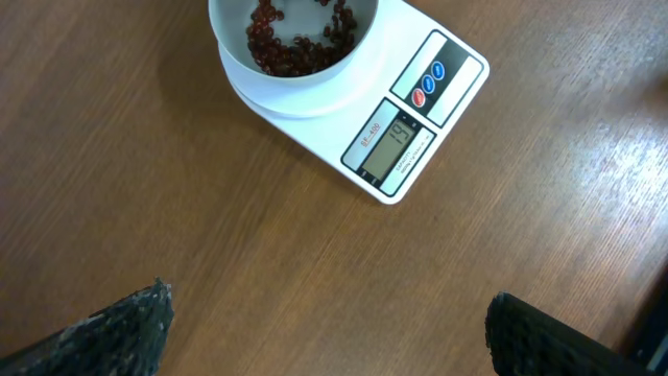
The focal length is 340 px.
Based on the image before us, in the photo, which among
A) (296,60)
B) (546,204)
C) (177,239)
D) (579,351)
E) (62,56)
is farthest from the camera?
(62,56)

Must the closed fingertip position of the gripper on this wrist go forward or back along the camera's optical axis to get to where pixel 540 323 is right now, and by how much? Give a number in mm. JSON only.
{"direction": "back", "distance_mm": 19}

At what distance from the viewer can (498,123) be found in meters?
0.302

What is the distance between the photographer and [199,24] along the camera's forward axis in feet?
1.085

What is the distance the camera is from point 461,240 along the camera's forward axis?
29.7 cm

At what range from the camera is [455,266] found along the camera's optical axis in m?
0.295

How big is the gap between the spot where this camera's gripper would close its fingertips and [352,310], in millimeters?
217

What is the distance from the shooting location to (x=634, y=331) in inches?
11.06

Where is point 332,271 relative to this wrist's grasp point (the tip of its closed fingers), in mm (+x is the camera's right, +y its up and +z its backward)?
(-1, -39, -208)

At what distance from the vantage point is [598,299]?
11.20 inches

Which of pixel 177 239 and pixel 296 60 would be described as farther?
pixel 177 239

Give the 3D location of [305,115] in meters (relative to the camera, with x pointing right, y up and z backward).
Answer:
(-0.024, 0.061, -0.279)

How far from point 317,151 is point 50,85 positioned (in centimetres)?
28.7

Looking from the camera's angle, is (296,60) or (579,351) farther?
(296,60)

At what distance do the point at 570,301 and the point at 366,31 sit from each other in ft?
0.906

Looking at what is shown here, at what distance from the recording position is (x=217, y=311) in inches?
12.11

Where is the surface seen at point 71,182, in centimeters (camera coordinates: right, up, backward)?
(-25.8, 0.7, -32.9)

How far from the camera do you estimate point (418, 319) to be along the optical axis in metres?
0.295

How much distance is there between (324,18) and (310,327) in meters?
0.264

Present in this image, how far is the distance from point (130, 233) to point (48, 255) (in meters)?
0.086

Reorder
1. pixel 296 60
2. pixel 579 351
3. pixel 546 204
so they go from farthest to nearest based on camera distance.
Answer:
1. pixel 546 204
2. pixel 296 60
3. pixel 579 351

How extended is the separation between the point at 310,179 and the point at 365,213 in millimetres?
59

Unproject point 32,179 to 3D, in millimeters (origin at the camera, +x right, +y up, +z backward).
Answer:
(-299, 10, -332)

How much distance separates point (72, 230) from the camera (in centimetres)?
32.5

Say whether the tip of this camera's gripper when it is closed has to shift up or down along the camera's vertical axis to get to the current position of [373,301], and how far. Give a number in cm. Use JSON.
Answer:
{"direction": "down", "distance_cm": 6.5}

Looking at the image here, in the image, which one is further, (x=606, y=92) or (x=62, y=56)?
(x=62, y=56)

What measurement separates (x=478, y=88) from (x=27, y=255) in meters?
0.450
